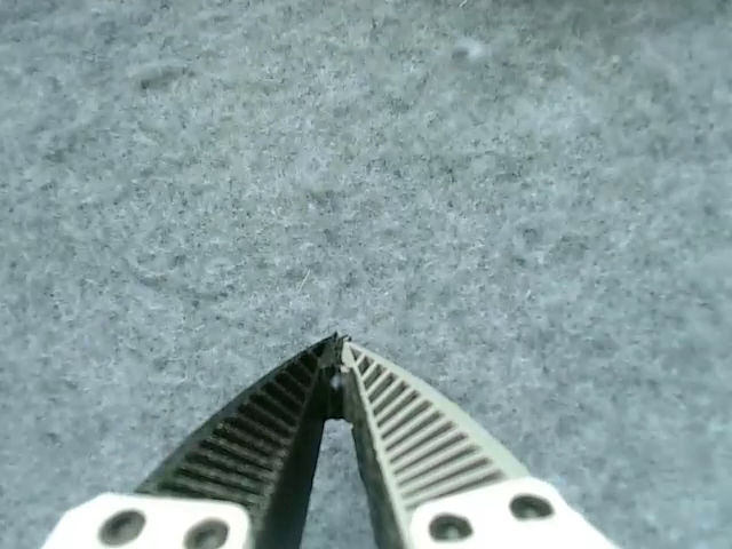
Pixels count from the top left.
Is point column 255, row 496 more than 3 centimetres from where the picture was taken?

Yes.

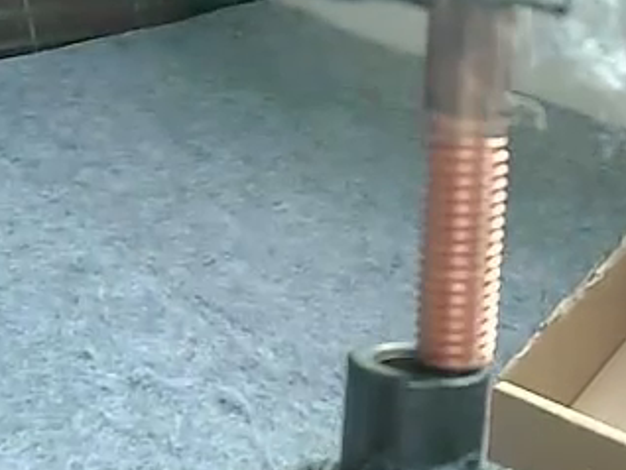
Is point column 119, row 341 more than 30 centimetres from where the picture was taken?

Yes.

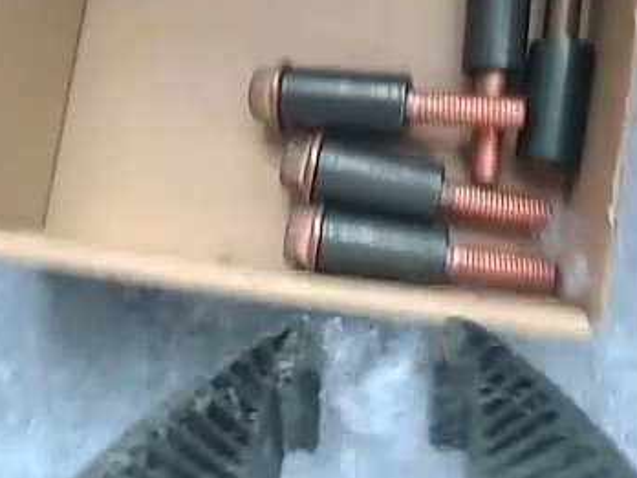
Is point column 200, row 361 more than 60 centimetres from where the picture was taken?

No.

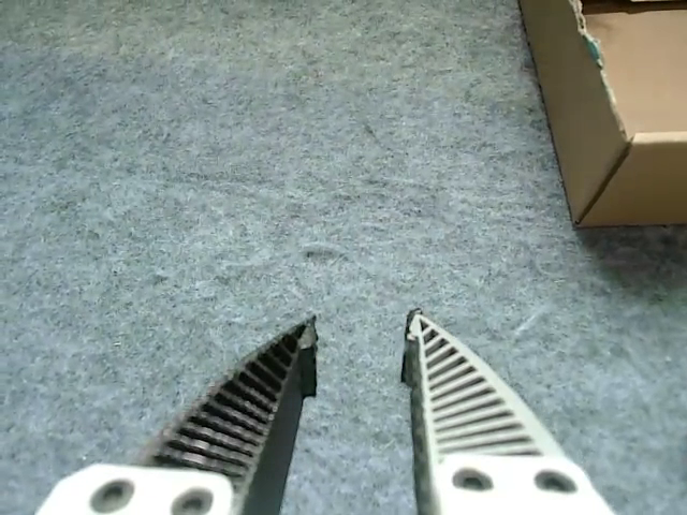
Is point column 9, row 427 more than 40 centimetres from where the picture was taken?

No.

